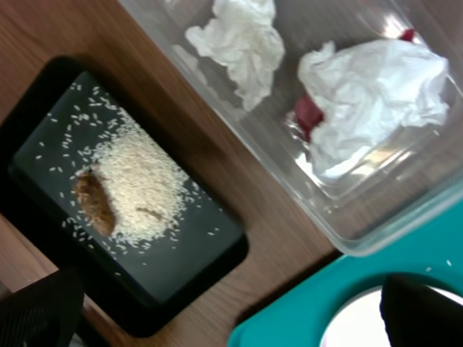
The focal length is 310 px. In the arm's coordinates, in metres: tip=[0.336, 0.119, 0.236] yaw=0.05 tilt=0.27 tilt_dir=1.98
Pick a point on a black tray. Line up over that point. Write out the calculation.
Black tray: at (143, 283)
Spot straight below the gripper: (255, 160)
Error right in the image ≈ -0.132 m
Error up in the image ≈ -0.157 m
Image right, in the arm's axes = (cos(yaw), sin(yaw)) = (cos(0.05), sin(0.05)) = (0.999, 0.050)
Image up, in the arm's axes = (-sin(yaw), cos(yaw)) = (-0.050, 0.999)
Move = error right * image right + error up * image up = -0.132 * (0.999, 0.050) + (-0.157) * (-0.050, 0.999) = (-0.124, -0.163) m
Target = tip + move = (0.336, 0.119) + (-0.124, -0.163) = (0.212, -0.044) m
Distance to move = sqrt((-0.124)^2 + (-0.163)^2) = 0.205 m
Lined up before moving (within 0.02 m)? 0.205 >= 0.02, so no
